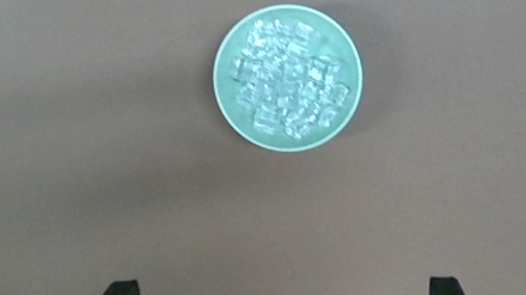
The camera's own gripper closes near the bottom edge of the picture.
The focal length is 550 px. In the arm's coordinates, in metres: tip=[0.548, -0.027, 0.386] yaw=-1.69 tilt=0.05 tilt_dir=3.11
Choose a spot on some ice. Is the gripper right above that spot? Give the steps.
Ice: at (287, 73)
Spot straight below the gripper: (304, 93)
Gap right in the image ≈ -0.016 m
Gap up in the image ≈ 0.019 m
Image right, in the arm's axes = (cos(yaw), sin(yaw)) = (cos(-1.69), sin(-1.69)) = (-0.119, -0.993)
Image up, in the arm's axes = (-sin(yaw), cos(yaw)) = (0.993, -0.119)
Move = gap right * image right + gap up * image up = -0.016 * (-0.119, -0.993) + 0.019 * (0.993, -0.119) = (0.021, 0.014) m
Goal = tip + move = (0.548, -0.027) + (0.021, 0.014) = (0.569, -0.013) m
Distance to move = sqrt(0.021^2 + 0.014^2) = 0.025 m
Lined up (within 0.02 m)? 0.025 >= 0.02, so no
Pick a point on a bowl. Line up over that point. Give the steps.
Bowl: at (222, 86)
Spot straight below the gripper: (304, 93)
Gap right in the image ≈ -0.075 m
Gap up in the image ≈ 0.010 m
Image right, in the arm's axes = (cos(yaw), sin(yaw)) = (cos(-1.69), sin(-1.69)) = (-0.119, -0.993)
Image up, in the arm's axes = (-sin(yaw), cos(yaw)) = (0.993, -0.119)
Move = gap right * image right + gap up * image up = -0.075 * (-0.119, -0.993) + 0.010 * (0.993, -0.119) = (0.019, 0.073) m
Goal = tip + move = (0.548, -0.027) + (0.019, 0.073) = (0.567, 0.046) m
Distance to move = sqrt(0.019^2 + 0.073^2) = 0.075 m
Lined up to begin with (within 0.02 m)? 0.075 >= 0.02, so no
